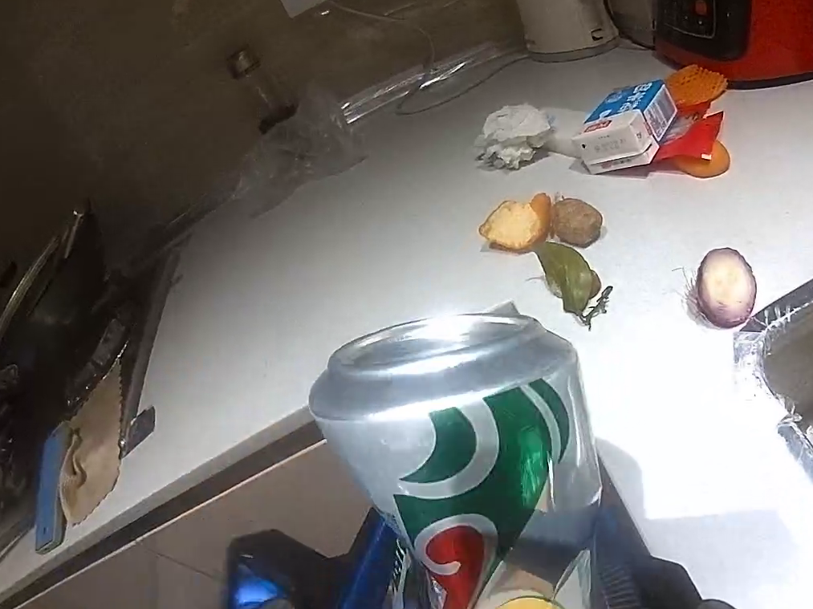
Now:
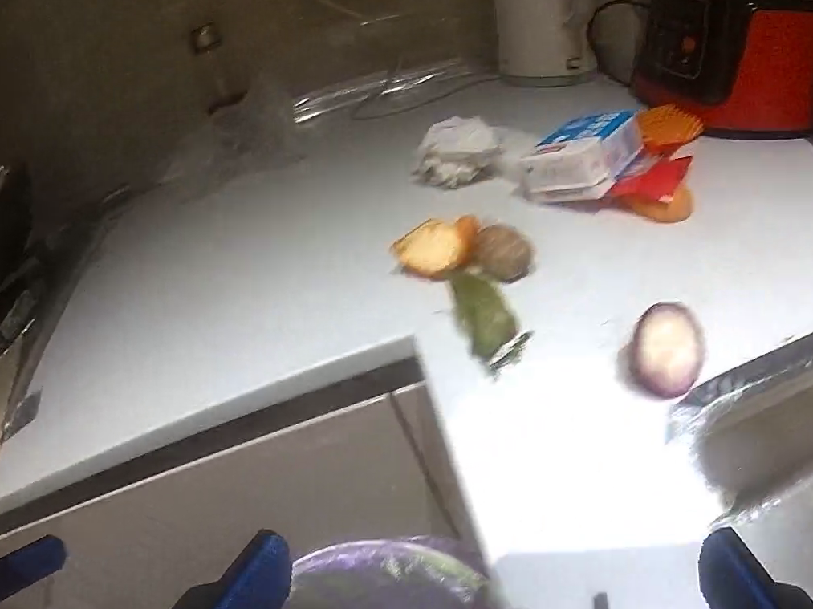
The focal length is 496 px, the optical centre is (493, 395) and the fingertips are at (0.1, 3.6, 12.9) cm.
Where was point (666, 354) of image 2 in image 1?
[726, 291]
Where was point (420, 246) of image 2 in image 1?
[503, 225]
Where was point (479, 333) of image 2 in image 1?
[569, 292]
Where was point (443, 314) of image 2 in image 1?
[535, 280]
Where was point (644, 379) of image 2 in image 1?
[710, 314]
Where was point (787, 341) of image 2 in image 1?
out of view
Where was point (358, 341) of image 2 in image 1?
[463, 313]
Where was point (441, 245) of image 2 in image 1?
[521, 221]
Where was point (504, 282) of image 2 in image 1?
[580, 246]
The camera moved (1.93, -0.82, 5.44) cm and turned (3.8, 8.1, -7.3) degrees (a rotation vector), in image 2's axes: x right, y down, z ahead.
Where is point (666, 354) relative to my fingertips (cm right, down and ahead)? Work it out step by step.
Same point in image 1: (726, 291)
Lens distortion: too large to triangulate
Estimated depth ≈ 24.0 cm
Right of the camera ≈ 8.7 cm
Down from the camera ≈ -2.1 cm
Offset = (right, down, depth) - fingertips = (8.7, -2.1, 24.0) - (0.1, 3.6, 12.9) = (8.6, -5.7, 11.1) cm
Would closing now pinch that exact spot? no
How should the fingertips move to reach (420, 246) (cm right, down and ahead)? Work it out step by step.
Same point in image 1: (503, 225)
Lens distortion: too large to triangulate
Estimated depth ≈ 32.3 cm
Right of the camera ≈ -5.0 cm
Down from the camera ≈ -10.1 cm
Offset = (right, down, depth) - fingertips = (-5.0, -10.1, 32.3) - (0.1, 3.6, 12.9) = (-5.1, -13.7, 19.4) cm
Would closing now pinch that exact spot? no
